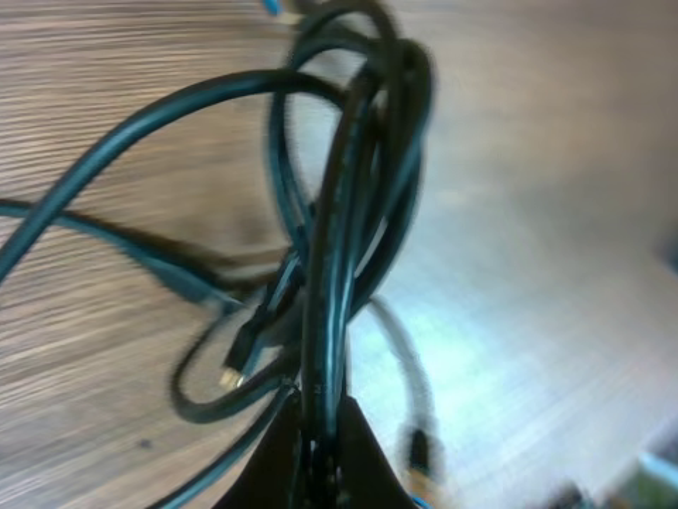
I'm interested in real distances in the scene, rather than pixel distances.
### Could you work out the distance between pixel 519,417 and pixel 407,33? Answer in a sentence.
The distance of pixel 519,417 from pixel 407,33 is about 31.8cm.

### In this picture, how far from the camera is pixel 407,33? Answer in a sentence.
From where the picture was taken, pixel 407,33 is about 23.8cm away.

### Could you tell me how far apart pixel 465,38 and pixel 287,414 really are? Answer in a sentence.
A straight line from pixel 465,38 to pixel 287,414 would be 24.9cm long.

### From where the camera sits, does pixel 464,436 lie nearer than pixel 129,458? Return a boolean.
false

